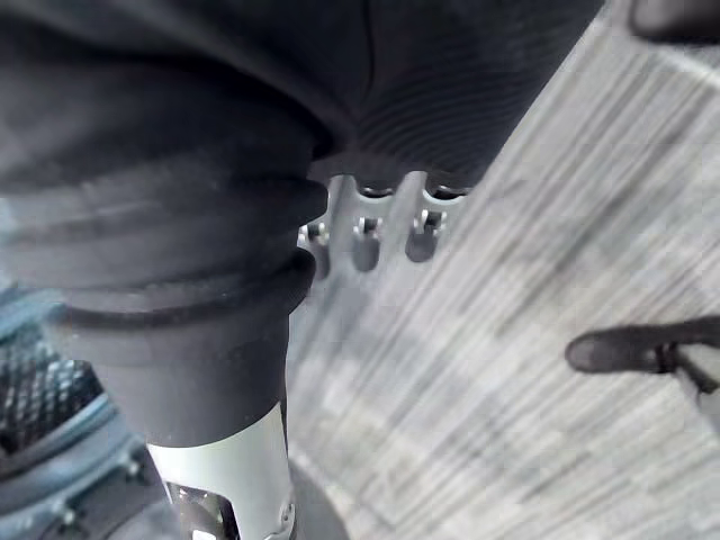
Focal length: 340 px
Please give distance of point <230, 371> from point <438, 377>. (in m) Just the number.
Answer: 0.650
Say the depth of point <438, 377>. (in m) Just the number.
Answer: 0.664
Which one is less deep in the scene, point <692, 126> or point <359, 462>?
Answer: point <692, 126>
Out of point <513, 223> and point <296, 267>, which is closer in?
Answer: point <296, 267>
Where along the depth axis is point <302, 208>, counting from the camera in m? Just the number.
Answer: 0.062
